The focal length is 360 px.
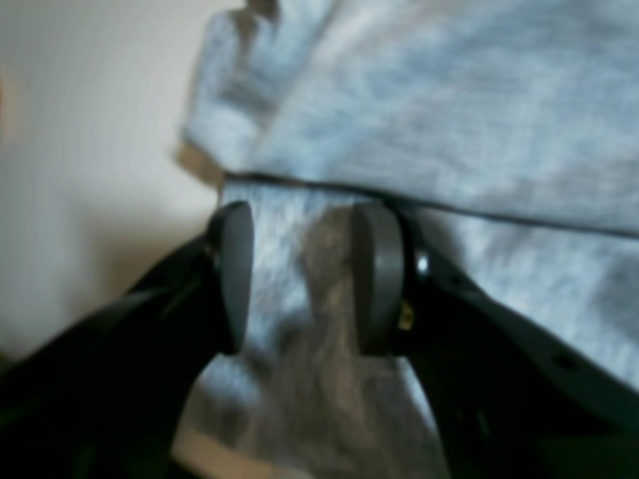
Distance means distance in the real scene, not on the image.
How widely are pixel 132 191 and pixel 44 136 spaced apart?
0.08 metres

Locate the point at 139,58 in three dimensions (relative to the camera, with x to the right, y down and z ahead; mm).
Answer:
(-82, -82, 162)

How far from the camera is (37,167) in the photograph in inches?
7.49

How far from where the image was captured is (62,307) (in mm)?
172

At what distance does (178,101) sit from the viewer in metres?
0.15

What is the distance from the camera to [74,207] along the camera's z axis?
0.570 feet

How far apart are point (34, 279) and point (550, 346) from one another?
22.5 centimetres

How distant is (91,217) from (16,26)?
0.481ft

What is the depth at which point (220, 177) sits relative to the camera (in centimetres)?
14.0

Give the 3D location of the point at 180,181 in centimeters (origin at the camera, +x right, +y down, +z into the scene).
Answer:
(-5.7, -2.4, 14.7)

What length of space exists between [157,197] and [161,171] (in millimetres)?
11

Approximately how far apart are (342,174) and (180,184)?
6.8 centimetres

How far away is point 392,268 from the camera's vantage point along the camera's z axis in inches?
3.46

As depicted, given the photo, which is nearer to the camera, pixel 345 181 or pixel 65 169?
pixel 345 181

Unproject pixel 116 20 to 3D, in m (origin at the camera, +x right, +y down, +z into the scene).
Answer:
(-0.098, -0.106, 0.171)

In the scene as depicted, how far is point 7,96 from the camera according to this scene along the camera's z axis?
0.21 meters

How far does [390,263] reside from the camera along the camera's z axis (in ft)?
0.29

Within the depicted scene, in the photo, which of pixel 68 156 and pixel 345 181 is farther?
pixel 68 156

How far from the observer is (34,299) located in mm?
183

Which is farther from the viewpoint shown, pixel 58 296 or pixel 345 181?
pixel 58 296

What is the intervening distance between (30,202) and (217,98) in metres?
0.13
